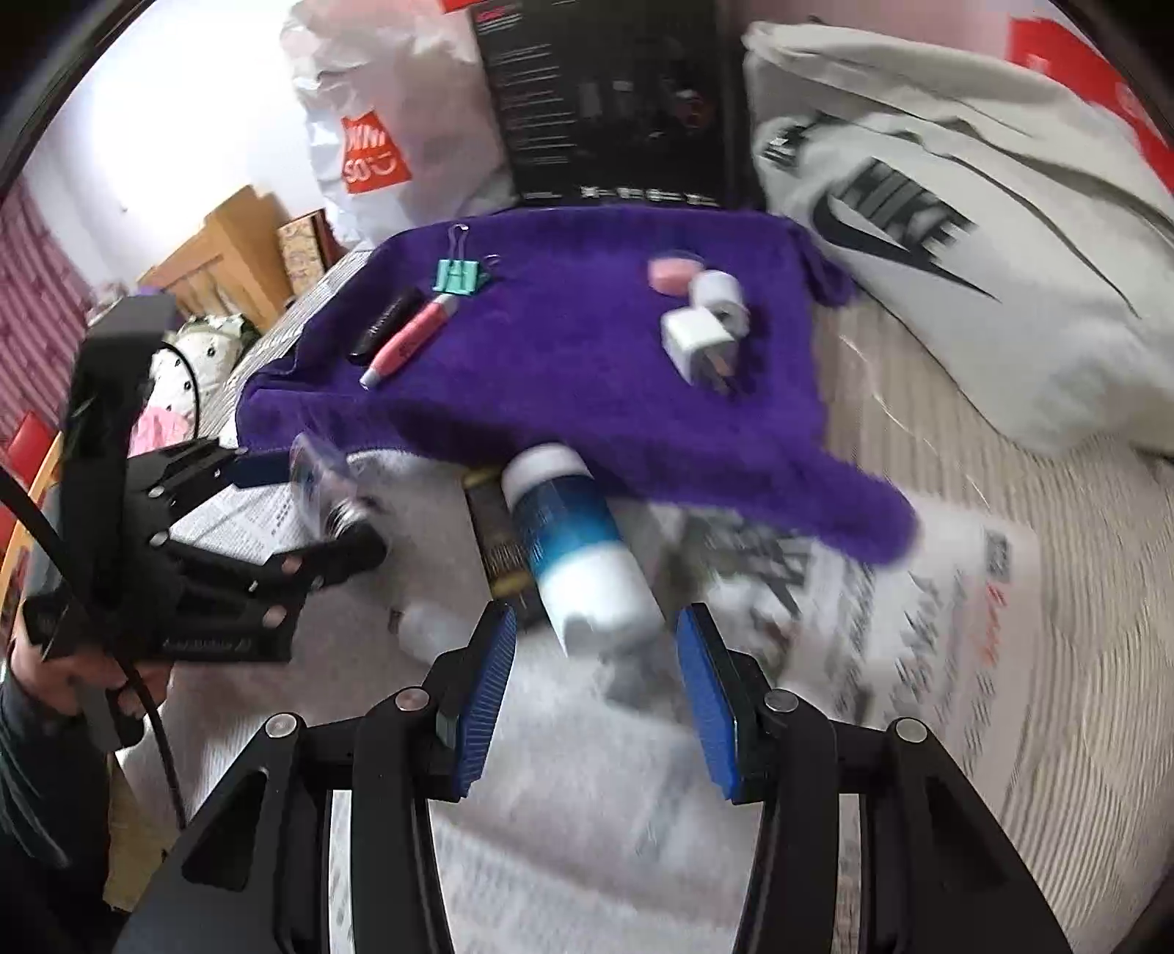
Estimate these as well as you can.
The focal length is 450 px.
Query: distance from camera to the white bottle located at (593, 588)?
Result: The estimated depth of the white bottle located at (593, 588) from the camera is 0.140 meters.
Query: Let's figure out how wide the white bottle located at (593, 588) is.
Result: The width of the white bottle located at (593, 588) is 0.033 meters.
